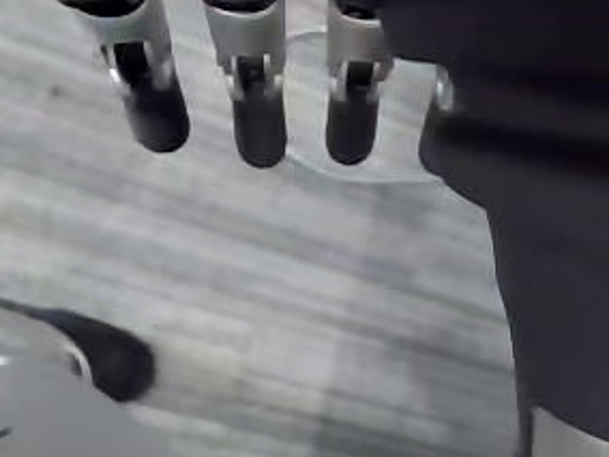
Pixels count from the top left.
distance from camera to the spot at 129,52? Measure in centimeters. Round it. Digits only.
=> 15
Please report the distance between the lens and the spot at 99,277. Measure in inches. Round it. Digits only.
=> 23
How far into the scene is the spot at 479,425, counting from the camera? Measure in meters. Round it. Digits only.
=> 0.67
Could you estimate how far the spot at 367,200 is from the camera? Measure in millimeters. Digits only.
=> 689
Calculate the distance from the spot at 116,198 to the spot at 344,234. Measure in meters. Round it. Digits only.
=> 0.23
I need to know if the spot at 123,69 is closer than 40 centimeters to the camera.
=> Yep.
